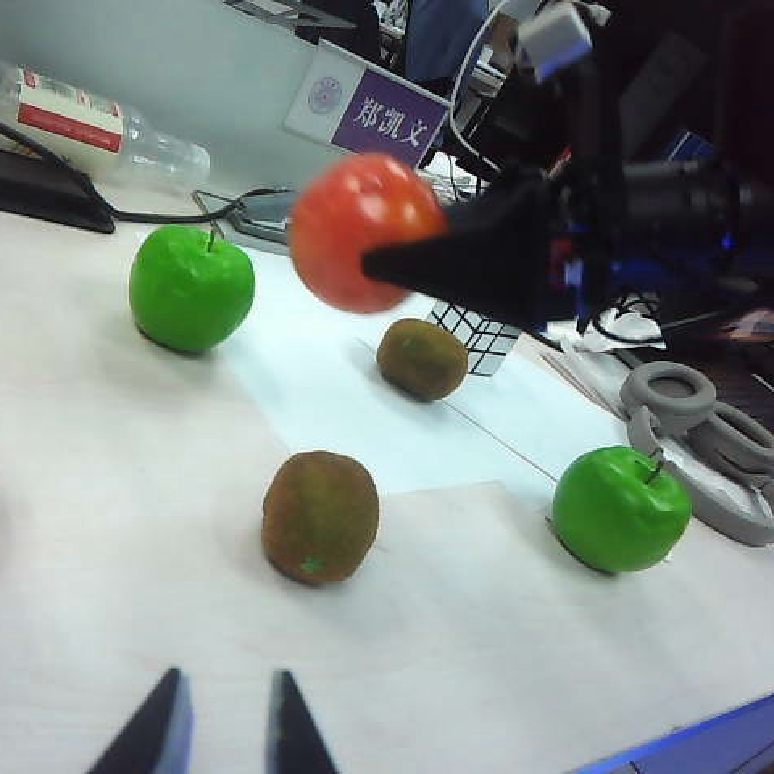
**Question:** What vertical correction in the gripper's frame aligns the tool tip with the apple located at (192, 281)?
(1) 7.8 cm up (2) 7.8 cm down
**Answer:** (2) 7.8 cm down

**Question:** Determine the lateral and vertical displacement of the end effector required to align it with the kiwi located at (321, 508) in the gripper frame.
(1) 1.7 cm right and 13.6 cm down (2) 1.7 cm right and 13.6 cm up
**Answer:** (1) 1.7 cm right and 13.6 cm down

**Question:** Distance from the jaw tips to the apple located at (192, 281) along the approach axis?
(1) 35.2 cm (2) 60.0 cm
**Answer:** (1) 35.2 cm

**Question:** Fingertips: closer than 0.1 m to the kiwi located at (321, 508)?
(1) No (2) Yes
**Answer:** (1) No

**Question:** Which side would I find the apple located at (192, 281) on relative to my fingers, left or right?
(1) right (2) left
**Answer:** (2) left

